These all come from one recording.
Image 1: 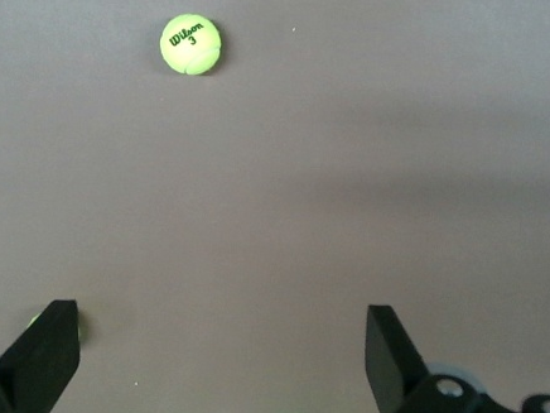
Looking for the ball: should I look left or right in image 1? left
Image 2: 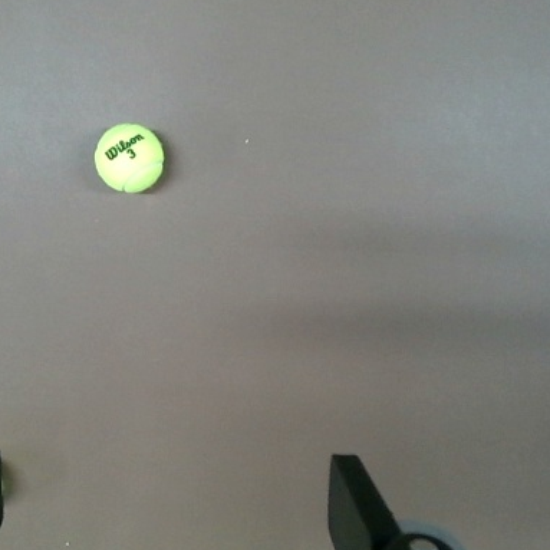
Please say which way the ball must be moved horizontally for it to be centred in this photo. right
